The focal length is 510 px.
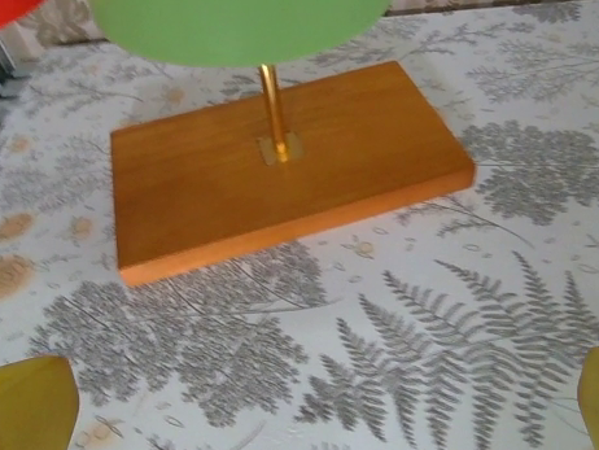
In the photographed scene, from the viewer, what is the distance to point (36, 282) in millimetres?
297

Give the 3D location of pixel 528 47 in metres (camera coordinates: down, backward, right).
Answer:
(-0.143, -0.390, 0.184)

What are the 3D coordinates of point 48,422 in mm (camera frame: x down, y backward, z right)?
(34, -91, -44)

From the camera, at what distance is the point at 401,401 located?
0.234 metres

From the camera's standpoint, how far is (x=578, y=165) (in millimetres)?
310

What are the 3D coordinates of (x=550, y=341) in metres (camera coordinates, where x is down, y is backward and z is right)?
(0.056, -0.243, 0.121)

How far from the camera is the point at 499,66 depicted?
379mm

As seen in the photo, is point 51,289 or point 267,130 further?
point 267,130

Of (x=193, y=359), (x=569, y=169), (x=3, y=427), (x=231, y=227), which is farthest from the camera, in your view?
(x=569, y=169)

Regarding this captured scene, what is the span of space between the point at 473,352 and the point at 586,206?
0.120 metres

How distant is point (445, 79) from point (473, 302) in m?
0.190

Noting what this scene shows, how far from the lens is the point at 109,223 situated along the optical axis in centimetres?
32.0

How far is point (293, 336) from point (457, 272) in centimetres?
9.4

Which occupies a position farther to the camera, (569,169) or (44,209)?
(44,209)

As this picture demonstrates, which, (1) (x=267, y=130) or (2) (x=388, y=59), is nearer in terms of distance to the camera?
(1) (x=267, y=130)

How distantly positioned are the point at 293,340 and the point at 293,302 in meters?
0.021

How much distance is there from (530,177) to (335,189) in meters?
0.124

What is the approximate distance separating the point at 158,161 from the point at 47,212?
0.081 meters

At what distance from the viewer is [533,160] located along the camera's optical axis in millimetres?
316

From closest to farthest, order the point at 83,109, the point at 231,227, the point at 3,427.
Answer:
the point at 3,427 → the point at 231,227 → the point at 83,109

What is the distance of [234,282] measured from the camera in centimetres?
28.4

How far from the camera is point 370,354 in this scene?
24.9 cm

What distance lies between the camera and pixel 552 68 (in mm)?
371
